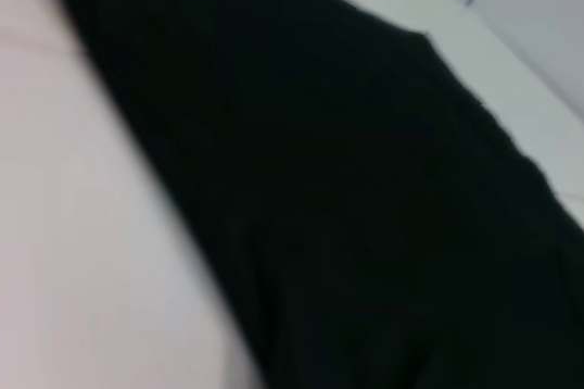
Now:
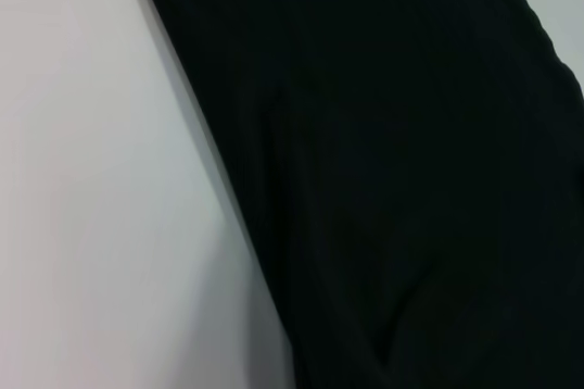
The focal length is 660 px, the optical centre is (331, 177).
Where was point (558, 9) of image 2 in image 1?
[521, 102]
